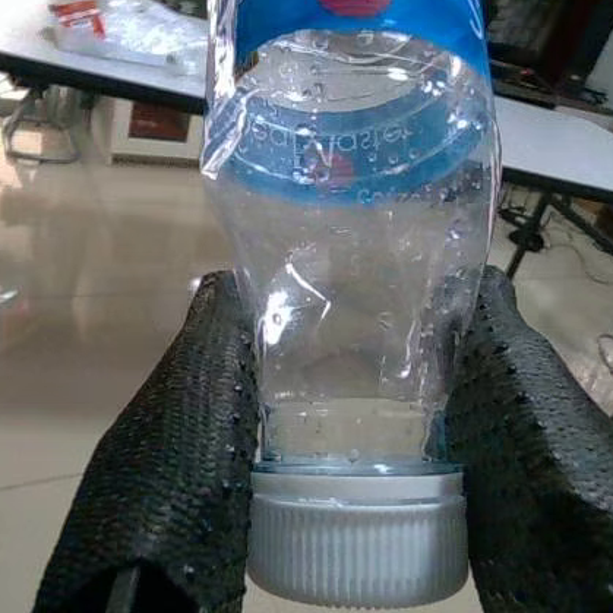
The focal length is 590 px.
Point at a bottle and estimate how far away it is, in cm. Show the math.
Pixel: (351, 155)
Endpoints: (236, 258), (484, 258)
Span in the image = 484 - 236 = 248 px
Real span: about 3.6 cm
Depth = focal length * real span / span in the image = 590 * 3.6 / 248 = 8.6 cm
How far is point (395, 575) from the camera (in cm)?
6.6
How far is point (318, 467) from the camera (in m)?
0.071
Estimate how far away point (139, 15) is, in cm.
84.3
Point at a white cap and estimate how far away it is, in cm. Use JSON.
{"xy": [335, 540], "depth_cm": 6.6}
